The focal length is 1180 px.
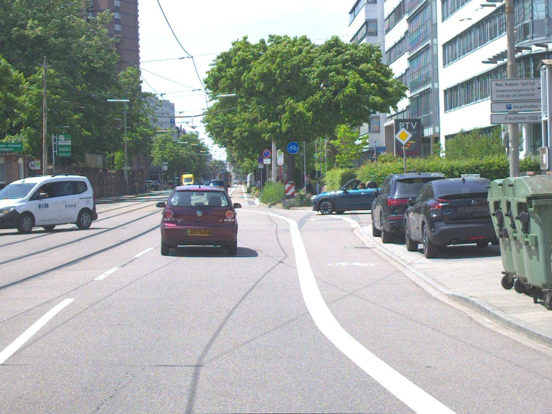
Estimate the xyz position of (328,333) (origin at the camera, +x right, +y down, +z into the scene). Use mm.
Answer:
(532, 1277, 12018)

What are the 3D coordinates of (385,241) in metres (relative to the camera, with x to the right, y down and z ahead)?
(2.74, 0.87, 29.71)

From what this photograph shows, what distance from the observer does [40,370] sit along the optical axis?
971cm

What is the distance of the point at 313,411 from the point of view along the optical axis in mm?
8021

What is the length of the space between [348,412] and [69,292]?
9.22 metres

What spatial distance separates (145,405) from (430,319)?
568cm

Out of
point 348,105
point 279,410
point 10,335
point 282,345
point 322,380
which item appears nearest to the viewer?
point 279,410

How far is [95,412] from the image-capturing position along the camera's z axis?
26.4 feet

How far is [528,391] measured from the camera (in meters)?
8.74

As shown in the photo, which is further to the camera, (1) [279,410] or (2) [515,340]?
(2) [515,340]

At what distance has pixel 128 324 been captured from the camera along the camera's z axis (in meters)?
12.8

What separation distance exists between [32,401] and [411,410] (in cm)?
270

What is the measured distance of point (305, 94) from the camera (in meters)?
69.8

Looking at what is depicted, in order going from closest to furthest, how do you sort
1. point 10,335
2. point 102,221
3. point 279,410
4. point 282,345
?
point 279,410 → point 282,345 → point 10,335 → point 102,221

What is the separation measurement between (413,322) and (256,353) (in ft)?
9.53

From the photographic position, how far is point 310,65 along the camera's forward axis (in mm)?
61025

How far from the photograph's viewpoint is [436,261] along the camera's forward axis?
2238 cm

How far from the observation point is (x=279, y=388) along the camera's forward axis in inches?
350

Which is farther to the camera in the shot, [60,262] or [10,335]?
[60,262]

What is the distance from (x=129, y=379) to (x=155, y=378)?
0.24m

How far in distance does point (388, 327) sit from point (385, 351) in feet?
6.35

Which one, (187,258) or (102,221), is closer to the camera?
(187,258)

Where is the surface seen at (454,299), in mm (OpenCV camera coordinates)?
(2383, 1228, 15776)
